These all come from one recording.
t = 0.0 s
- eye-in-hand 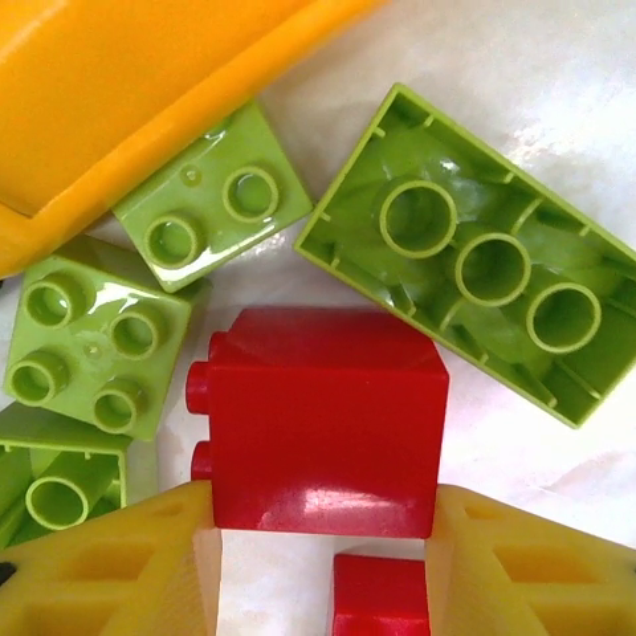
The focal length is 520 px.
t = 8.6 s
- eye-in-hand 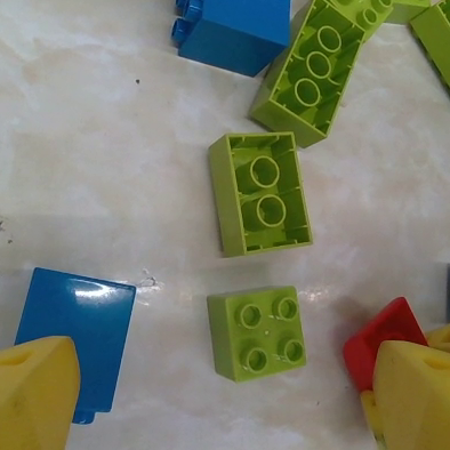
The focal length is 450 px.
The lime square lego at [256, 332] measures 36 mm across.
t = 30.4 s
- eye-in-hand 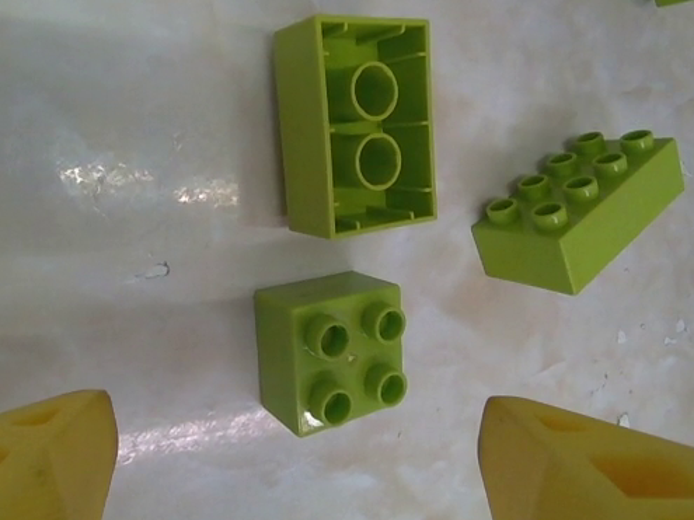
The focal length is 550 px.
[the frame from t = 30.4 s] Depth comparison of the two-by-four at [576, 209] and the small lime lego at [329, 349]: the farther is the two-by-four.
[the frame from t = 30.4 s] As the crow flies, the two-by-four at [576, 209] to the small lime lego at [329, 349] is 87 mm.
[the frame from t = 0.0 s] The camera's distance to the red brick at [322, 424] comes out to 84 mm.
